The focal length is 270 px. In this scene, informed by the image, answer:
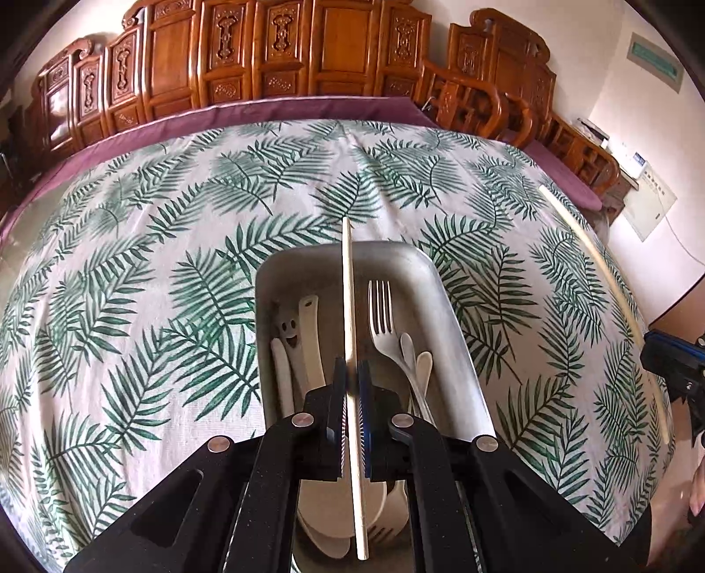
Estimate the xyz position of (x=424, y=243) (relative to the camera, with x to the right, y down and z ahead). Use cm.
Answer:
(7.5, -5.9, 27.2)

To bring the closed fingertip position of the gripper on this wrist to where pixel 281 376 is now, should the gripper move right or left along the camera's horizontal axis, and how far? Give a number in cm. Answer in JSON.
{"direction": "left", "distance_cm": 4.7}

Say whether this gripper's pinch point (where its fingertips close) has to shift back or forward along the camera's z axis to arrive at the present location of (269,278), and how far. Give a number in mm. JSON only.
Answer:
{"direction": "forward", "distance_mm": 44}

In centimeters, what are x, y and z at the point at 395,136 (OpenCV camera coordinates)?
(7.8, -29.2, 41.9)

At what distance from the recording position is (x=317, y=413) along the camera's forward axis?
88mm

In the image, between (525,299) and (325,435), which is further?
(525,299)

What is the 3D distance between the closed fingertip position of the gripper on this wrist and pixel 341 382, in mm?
28

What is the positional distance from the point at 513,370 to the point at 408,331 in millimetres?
106

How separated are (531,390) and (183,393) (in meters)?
0.289

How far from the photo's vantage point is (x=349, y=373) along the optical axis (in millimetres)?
121

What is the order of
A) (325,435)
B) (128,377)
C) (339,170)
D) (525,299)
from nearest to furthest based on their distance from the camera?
(325,435), (128,377), (525,299), (339,170)

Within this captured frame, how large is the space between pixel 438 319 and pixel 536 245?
0.817 ft

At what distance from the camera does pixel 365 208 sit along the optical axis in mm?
291

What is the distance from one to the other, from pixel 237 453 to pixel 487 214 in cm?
37.6

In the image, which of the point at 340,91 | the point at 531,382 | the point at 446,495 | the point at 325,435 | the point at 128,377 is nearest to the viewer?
the point at 446,495

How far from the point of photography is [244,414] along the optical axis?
0.165m

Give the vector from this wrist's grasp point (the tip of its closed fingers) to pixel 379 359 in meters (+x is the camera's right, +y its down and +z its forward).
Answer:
(0.020, 0.009, 0.066)

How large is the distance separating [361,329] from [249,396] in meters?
0.097

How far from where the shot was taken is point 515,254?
29.0 centimetres

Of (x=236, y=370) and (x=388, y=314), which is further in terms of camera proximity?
(x=388, y=314)

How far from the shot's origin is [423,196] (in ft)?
1.054

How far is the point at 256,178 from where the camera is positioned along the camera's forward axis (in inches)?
11.96

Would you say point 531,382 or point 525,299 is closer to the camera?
point 531,382

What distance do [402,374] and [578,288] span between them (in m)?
0.302

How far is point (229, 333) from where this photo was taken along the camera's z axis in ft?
0.641

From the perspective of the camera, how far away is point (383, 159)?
36.0cm

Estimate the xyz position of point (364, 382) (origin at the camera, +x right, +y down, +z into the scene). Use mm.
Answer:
(5, 32, 102)
